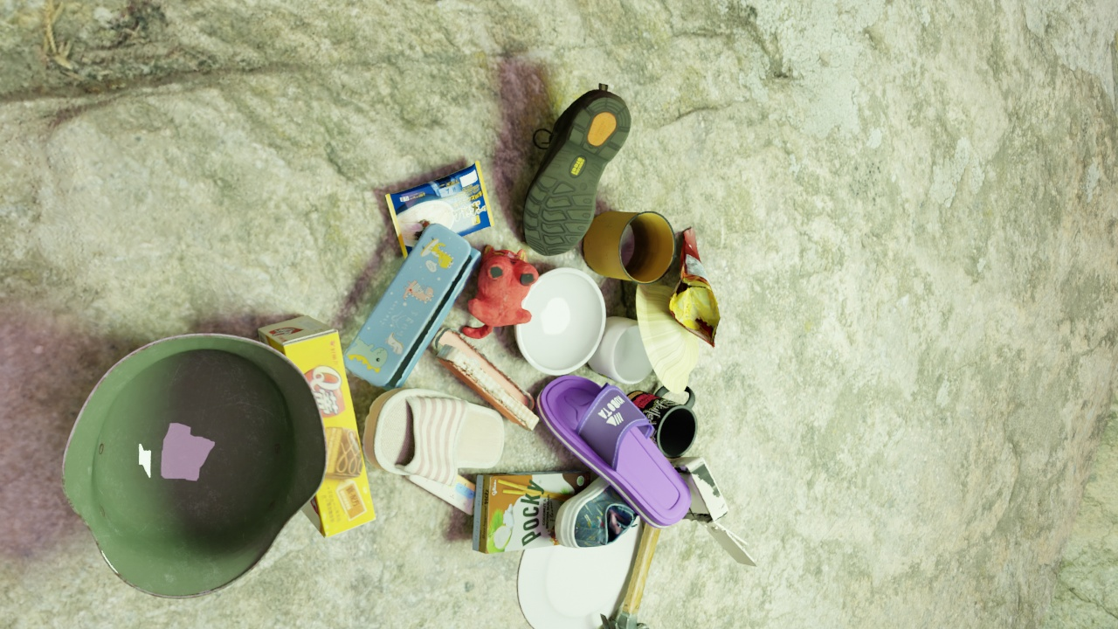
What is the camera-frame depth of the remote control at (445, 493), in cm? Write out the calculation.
Edges: (407, 476), (472, 514)
Real span parallel to the image plane ≈ 10.1 cm
Apparent span = √((472 − 407)² + (514 − 476)²) = 75 px
Focal length ≈ 800 px
Depth = focal length × real span ÷ apparent span = 800 × 10.1 ÷ 75 = 107.7 cm
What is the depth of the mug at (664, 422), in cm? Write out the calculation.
Edges: (665, 388), (665, 456)
Real span parallel to the image plane ≈ 10.4 cm
Apparent span = 456 − 388 = 68 px
Depth = focal length × real span ÷ apparent span = 800 × 10.4 ÷ 68 = 122.4 cm
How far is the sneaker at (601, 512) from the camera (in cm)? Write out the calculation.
Edges: (559, 544), (618, 494)
Real span parallel to the image plane ≈ 11.3 cm
Apparent span = √((618 − 559)² + (544 − 494)²) = 77 px
Depth = focal length × real span ÷ apparent span = 800 × 11.3 ÷ 77 = 117.4 cm
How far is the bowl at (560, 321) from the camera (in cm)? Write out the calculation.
Edges: (560, 267), (560, 376)
Real span parallel to the image plane ≈ 15.1 cm
Apparent span = 376 − 267 = 109 px
Depth = focal length × real span ÷ apparent span = 800 × 15.1 ÷ 109 = 110.8 cm
